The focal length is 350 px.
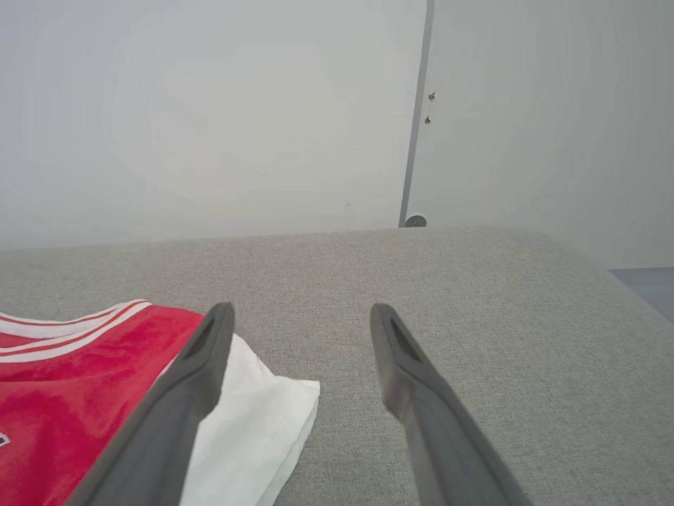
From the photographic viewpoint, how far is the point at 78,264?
36.0 centimetres

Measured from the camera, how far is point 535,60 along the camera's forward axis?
0.581 meters

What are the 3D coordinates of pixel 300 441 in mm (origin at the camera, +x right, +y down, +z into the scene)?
(-22, 112, 205)

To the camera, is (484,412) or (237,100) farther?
(237,100)

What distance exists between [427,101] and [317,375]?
1.670ft

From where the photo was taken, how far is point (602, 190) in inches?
29.04

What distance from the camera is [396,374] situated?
0.086 meters

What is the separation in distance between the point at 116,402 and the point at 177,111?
442 mm

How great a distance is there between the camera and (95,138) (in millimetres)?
496

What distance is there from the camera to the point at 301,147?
56.1 centimetres

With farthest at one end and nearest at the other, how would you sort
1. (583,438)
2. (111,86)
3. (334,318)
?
(111,86), (334,318), (583,438)

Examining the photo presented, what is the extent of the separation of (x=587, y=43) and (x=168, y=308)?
2.368 feet

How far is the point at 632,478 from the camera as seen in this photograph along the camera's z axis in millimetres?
206

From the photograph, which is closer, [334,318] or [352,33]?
[334,318]

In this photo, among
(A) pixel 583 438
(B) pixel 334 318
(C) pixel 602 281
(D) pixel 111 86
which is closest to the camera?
(A) pixel 583 438

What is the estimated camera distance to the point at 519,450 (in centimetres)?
21.5

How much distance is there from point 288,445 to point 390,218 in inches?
20.15

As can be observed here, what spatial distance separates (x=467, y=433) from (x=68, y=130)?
63.9 cm

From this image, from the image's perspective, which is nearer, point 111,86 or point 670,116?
point 111,86

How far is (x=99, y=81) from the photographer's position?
0.458 metres

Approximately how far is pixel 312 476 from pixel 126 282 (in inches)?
10.19

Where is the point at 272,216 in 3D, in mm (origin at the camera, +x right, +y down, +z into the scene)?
(-116, -64, 616)

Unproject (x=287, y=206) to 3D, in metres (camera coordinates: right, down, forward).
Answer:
(-0.088, -0.082, 0.611)
